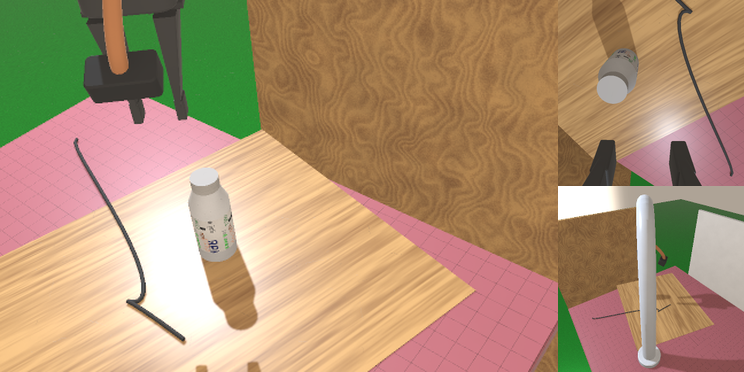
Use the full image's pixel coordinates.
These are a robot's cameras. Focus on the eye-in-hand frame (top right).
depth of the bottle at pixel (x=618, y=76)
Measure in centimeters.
16.0 centimeters
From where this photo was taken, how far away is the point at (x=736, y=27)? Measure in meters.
0.245 meters
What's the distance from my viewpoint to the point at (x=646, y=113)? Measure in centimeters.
29.9 centimeters
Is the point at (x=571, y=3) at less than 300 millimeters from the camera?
Yep
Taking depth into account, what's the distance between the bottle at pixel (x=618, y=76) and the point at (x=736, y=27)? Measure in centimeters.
18.8 centimeters
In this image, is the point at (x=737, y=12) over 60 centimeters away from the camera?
Nope
